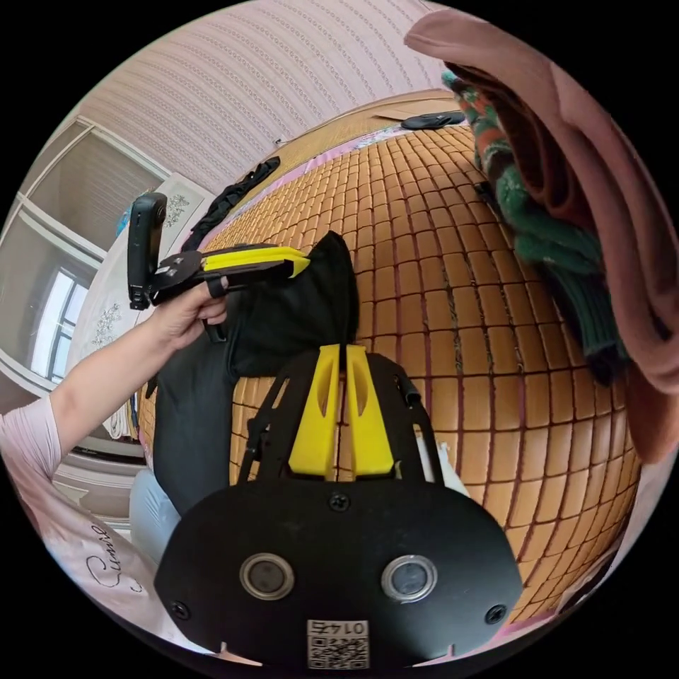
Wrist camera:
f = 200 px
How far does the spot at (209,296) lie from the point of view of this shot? 164 millimeters.
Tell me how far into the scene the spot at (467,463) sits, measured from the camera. 105 millimeters.
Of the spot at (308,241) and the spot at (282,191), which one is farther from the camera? The spot at (282,191).
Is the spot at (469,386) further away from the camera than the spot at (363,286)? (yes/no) No.
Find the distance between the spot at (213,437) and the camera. 233 millimeters.
